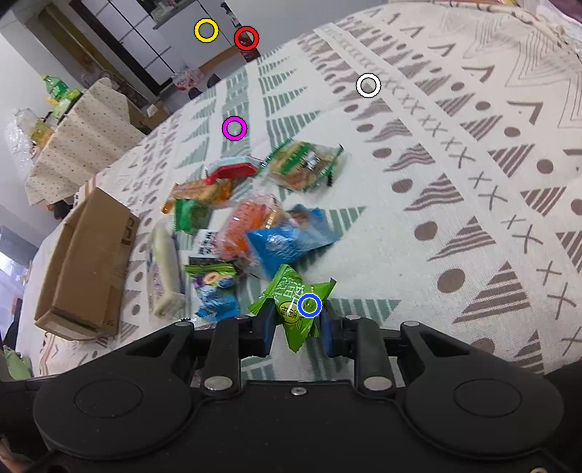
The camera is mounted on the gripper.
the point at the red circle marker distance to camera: 147.1 cm
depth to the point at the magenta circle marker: 39.2 cm
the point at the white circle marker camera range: 29.4 cm
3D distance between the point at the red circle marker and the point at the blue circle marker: 198.1 cm
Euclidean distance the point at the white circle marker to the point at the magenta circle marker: 21.2 cm
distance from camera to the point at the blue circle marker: 13.2 cm
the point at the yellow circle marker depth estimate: 190.6 cm
